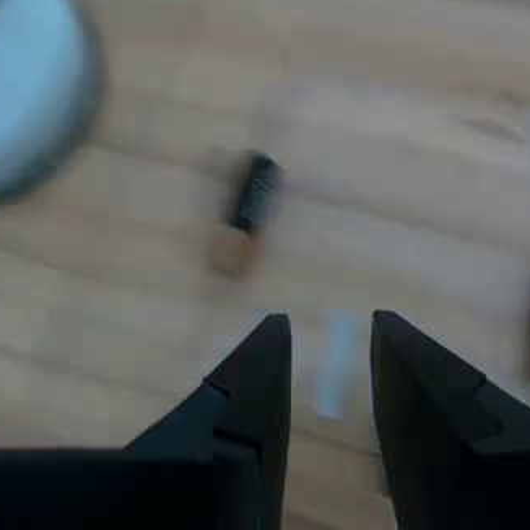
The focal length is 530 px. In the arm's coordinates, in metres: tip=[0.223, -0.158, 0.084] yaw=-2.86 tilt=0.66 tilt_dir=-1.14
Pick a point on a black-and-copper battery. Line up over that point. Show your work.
Black-and-copper battery: at (234, 247)
Where the gripper would land: (327, 361)
Gap right in the picture ≈ -0.034 m
Gap up in the picture ≈ 0.043 m
Picture right, in the arm's axes = (cos(yaw), sin(yaw)) = (cos(-2.86), sin(-2.86)) = (-0.961, -0.278)
Picture up, in the arm's axes = (-sin(yaw), cos(yaw)) = (0.278, -0.961)
Move = gap right * picture right + gap up * picture up = -0.034 * (-0.961, -0.278) + 0.043 * (0.278, -0.961) = (0.045, -0.032) m
New position = tip + move = (0.223, -0.158) + (0.045, -0.032) = (0.268, -0.190) m
Length of the move = sqrt(0.045^2 + (-0.032)^2) = 0.055 m
Lined up before the move (within 0.02 m)? 0.055 >= 0.02, so no
